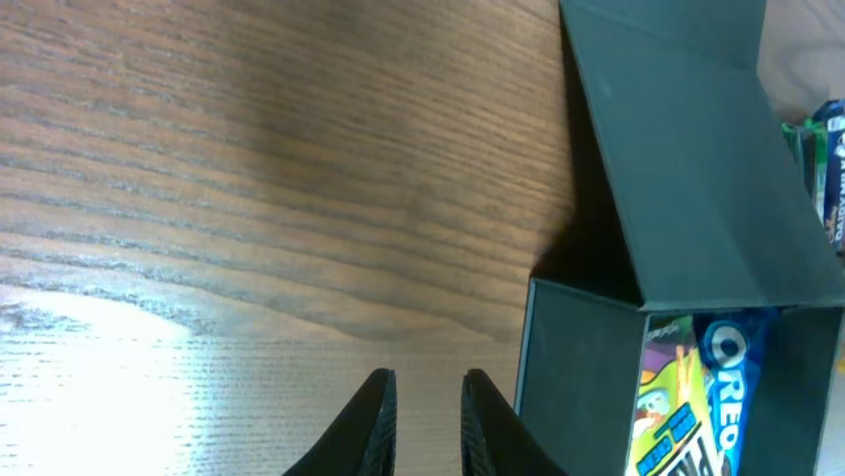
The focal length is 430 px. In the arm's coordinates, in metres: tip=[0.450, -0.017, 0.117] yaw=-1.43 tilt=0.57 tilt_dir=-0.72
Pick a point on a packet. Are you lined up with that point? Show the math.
Packet: pixel (674, 447)
Where the gripper would land: (308, 285)
Error right in the image: about 0.237 m
Error up in the image: about -0.126 m
Image right, in the arm's axes = (cos(yaw), sin(yaw)) = (cos(-1.43), sin(-1.43)) = (0.140, -0.990)
Image up, in the arm's axes = (-sin(yaw), cos(yaw)) = (0.990, 0.140)
Move = error right * image right + error up * image up = 0.237 * (0.140, -0.990) + (-0.126) * (0.990, 0.140) = (-0.092, -0.252) m
Goal = tip + move = (0.450, -0.017) + (-0.092, -0.252) = (0.358, -0.269) m
Distance to move = sqrt((-0.092)^2 + (-0.252)^2) = 0.268 m
Lined up (within 0.02 m)? 0.268 >= 0.02, so no
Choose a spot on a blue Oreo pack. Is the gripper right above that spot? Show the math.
Blue Oreo pack: pixel (729, 331)
Where the gripper would land: (308, 285)
Error right in the image: about 0.287 m
Error up in the image: about -0.051 m
Image right, in the arm's axes = (cos(yaw), sin(yaw)) = (cos(-1.43), sin(-1.43)) = (0.140, -0.990)
Image up, in the arm's axes = (-sin(yaw), cos(yaw)) = (0.990, 0.140)
Move = error right * image right + error up * image up = 0.287 * (0.140, -0.990) + (-0.051) * (0.990, 0.140) = (-0.010, -0.291) m
Goal = tip + move = (0.450, -0.017) + (-0.010, -0.291) = (0.440, -0.308) m
Distance to move = sqrt((-0.010)^2 + (-0.291)^2) = 0.291 m
Lined up (within 0.02 m)? 0.291 >= 0.02, so no
